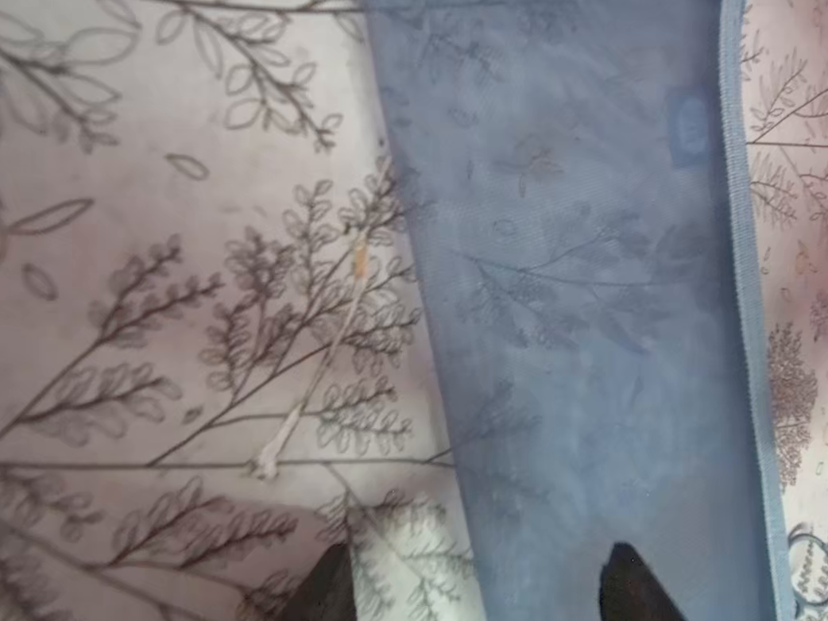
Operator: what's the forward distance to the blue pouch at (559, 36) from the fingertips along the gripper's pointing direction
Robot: roughly 6.8 cm
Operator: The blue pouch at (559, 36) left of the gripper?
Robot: no
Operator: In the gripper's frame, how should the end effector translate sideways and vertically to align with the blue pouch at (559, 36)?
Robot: 1.7 cm to the right and 7.6 cm up
